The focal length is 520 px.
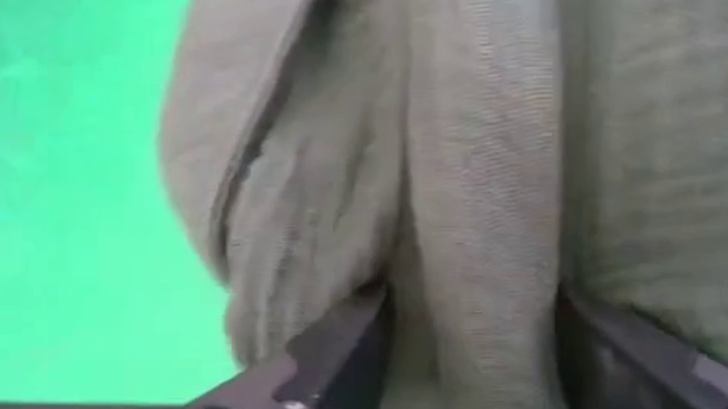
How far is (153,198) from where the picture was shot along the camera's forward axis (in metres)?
0.144

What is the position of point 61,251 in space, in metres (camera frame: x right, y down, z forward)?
(-0.081, 0.013, 0.145)

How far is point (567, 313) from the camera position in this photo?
9.0 cm

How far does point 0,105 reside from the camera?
0.160 meters

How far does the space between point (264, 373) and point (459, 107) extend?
0.166ft

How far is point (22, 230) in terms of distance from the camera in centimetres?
14.9

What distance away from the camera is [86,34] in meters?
0.162

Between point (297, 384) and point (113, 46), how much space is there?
0.449ft

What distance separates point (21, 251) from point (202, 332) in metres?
0.059

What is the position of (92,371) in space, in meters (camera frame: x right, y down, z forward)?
(-0.068, 0.042, 0.133)

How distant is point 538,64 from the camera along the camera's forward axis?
81 mm

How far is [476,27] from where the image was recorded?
0.083 metres

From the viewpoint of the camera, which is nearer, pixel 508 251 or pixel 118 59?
pixel 508 251

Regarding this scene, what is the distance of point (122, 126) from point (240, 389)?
110 millimetres

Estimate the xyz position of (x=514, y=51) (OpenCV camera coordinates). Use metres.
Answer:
(0.024, -0.025, 0.082)

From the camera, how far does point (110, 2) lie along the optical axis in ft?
0.538

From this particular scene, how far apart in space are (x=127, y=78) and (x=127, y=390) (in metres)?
0.088

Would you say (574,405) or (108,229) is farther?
(108,229)

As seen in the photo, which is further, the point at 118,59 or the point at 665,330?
the point at 118,59

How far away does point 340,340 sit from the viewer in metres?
0.077
